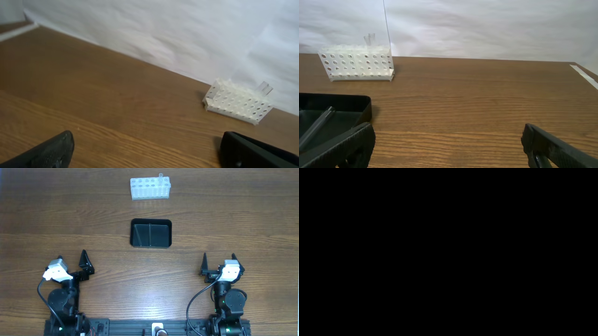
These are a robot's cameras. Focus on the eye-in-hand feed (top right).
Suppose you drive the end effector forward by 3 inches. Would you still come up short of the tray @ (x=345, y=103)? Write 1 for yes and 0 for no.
1
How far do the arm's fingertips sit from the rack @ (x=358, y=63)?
about 16.9 inches
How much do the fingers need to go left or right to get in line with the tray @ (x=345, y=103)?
left: 9.0 inches
